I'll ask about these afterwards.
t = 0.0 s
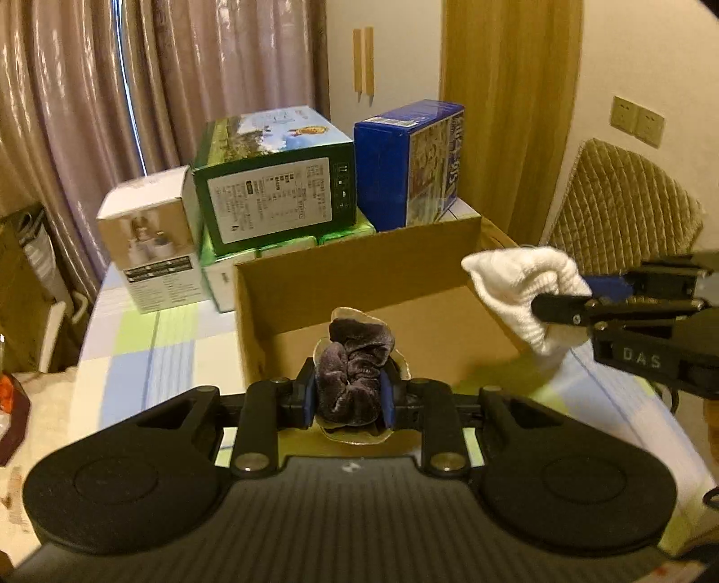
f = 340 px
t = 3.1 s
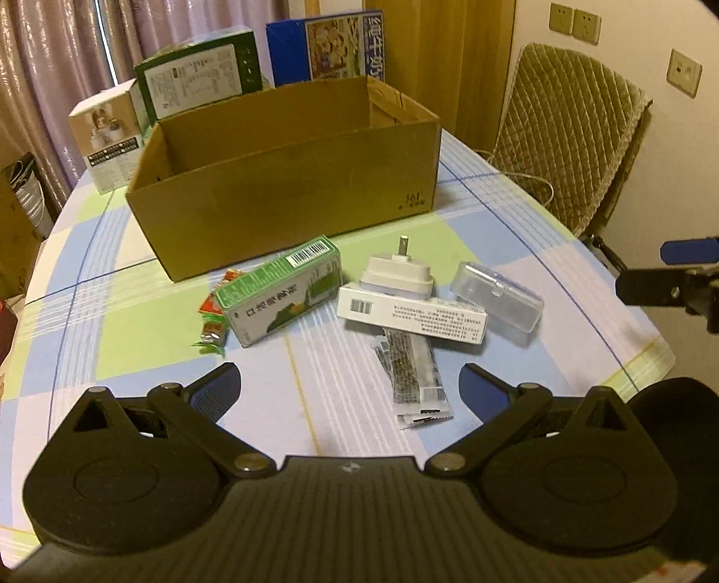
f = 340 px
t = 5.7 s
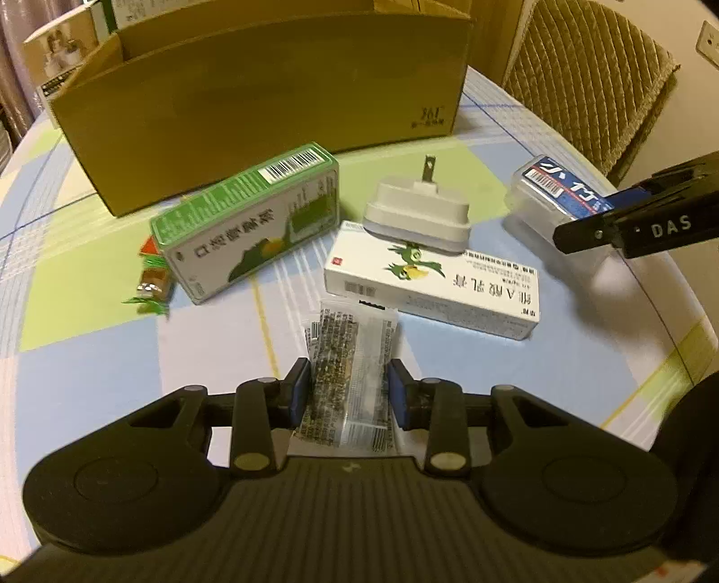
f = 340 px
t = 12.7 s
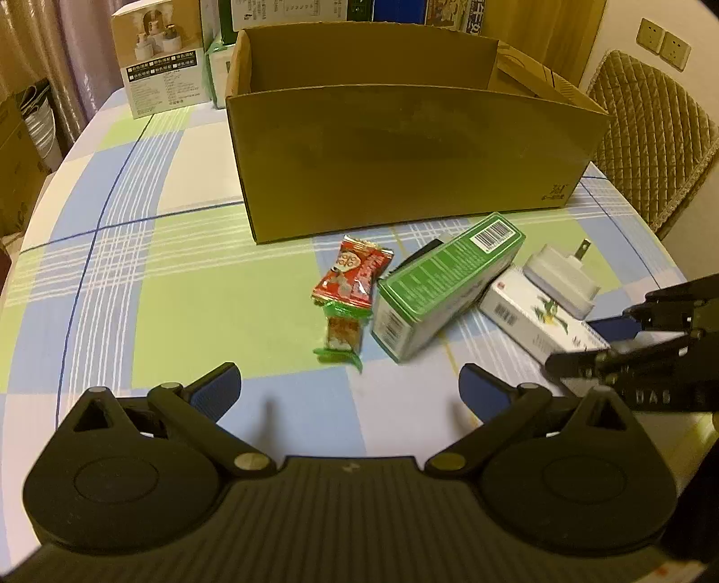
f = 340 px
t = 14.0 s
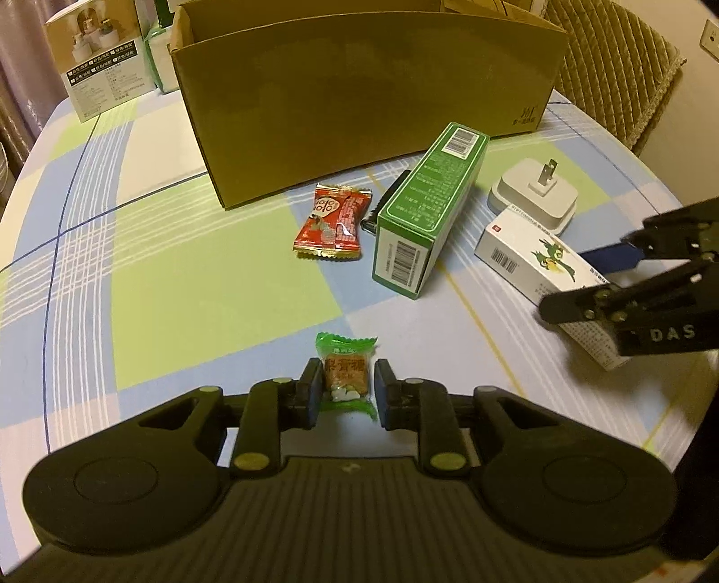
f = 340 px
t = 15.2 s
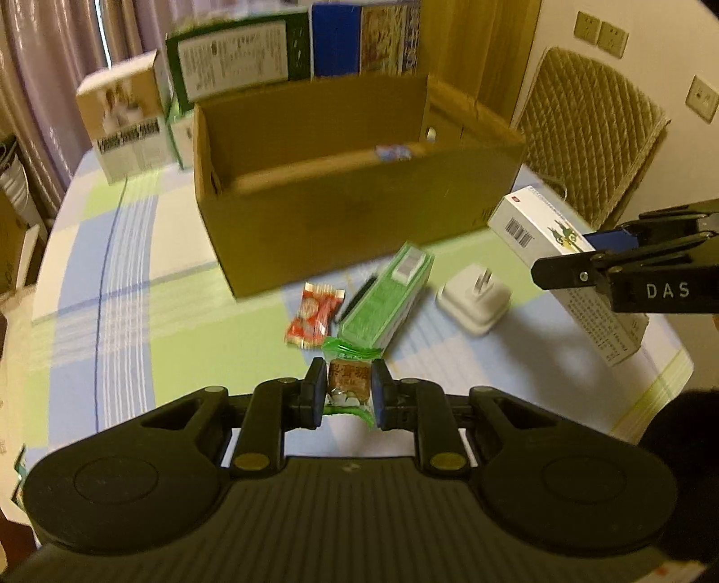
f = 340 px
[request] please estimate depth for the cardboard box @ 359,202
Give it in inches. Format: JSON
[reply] {"value_in": 11.2}
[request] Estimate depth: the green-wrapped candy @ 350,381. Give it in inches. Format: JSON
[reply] {"value_in": 5.7}
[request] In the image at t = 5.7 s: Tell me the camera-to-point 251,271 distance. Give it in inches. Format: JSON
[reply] {"value_in": 8.1}
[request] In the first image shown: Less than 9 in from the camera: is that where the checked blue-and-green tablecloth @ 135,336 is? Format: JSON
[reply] {"value": false}
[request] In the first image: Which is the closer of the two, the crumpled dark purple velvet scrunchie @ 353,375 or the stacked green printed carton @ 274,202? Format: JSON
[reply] {"value": "crumpled dark purple velvet scrunchie"}
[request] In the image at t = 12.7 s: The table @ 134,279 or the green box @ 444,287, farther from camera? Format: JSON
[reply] {"value": "table"}
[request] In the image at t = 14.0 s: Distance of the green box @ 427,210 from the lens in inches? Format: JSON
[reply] {"value_in": 6.2}
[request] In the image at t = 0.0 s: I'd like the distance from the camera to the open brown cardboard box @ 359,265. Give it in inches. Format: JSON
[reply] {"value_in": 16.4}
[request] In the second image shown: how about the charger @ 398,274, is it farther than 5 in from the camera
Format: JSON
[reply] {"value": true}
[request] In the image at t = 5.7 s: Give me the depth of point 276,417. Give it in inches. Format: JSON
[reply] {"value_in": 3.8}
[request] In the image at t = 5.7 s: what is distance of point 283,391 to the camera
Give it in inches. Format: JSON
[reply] {"value_in": 4.1}
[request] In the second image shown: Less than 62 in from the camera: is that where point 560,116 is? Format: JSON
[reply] {"value": true}
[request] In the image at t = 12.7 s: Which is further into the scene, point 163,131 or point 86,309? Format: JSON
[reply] {"value": "point 163,131"}
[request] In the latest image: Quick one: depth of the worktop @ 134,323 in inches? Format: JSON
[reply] {"value_in": 11.9}
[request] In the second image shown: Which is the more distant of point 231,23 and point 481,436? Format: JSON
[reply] {"value": "point 231,23"}
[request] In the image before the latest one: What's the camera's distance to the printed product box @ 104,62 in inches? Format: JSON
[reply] {"value_in": 11.0}
